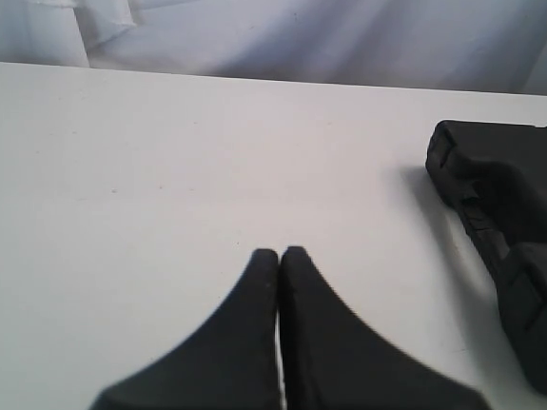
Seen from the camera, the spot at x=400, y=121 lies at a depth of 0.591 meters.
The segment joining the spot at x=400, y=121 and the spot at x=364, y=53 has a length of 0.315 meters.
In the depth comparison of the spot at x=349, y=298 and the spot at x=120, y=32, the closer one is the spot at x=349, y=298.
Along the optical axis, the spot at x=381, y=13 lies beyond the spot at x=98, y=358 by 0.501 meters.
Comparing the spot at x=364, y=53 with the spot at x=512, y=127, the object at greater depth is the spot at x=364, y=53.
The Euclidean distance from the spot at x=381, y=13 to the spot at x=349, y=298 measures 0.622 meters.
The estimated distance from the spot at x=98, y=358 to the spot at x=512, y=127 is 0.425 meters.
